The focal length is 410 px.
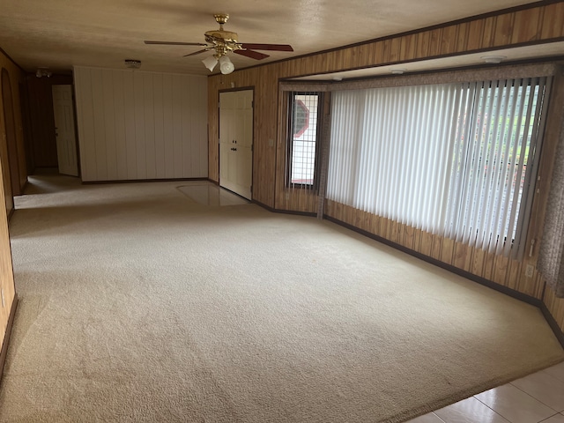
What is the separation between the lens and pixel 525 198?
11.5 ft

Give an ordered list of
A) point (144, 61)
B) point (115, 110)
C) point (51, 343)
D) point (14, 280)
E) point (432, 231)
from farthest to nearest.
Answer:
point (115, 110) → point (144, 61) → point (432, 231) → point (14, 280) → point (51, 343)

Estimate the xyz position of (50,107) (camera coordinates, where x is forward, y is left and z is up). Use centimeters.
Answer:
(1070, 604, 273)

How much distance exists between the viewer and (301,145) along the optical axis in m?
6.19

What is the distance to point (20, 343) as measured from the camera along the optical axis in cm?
271

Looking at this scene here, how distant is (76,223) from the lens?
220 inches

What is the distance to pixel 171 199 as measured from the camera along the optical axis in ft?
24.1

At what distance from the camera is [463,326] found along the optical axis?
3158mm

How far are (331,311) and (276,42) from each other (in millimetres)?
3051

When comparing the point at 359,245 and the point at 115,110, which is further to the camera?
the point at 115,110

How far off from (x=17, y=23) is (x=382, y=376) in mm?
4666

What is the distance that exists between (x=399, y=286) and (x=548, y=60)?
7.37ft

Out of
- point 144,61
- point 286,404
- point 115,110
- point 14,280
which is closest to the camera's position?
point 286,404

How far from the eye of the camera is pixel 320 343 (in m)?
2.85

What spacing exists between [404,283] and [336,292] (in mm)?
739

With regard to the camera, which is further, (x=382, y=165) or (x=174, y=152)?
(x=174, y=152)

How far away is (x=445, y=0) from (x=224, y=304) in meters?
2.79

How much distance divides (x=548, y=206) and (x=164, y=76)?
25.4ft

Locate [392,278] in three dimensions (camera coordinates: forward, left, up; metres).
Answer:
(4.05, -1.09, -0.67)

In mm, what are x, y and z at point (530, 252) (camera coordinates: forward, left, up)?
(3523, -2134, -352)

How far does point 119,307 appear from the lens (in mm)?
3244

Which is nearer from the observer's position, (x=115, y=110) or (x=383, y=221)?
(x=383, y=221)

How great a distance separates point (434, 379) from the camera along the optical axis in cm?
249
